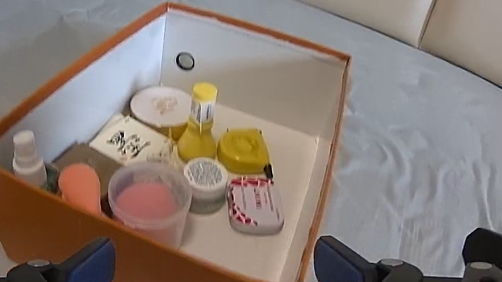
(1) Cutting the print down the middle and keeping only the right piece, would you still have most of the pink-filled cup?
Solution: no
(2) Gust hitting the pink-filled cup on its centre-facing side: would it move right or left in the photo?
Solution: left
